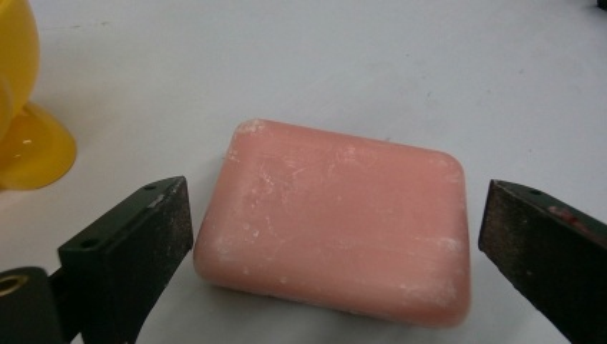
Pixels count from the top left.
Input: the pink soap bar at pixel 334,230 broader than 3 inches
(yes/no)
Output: No.
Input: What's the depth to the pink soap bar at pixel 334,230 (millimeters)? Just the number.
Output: 85
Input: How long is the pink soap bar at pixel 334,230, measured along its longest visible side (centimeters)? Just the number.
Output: 7.3
